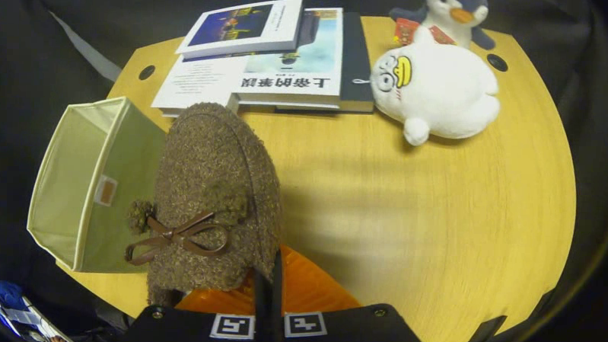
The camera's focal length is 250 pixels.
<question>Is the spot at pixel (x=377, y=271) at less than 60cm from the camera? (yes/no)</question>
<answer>Yes</answer>
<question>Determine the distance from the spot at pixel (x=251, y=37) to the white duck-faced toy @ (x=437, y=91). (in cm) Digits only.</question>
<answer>30.6</answer>
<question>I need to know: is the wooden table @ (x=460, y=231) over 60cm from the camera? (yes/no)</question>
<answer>No</answer>
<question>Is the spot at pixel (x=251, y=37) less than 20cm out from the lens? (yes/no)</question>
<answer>No</answer>
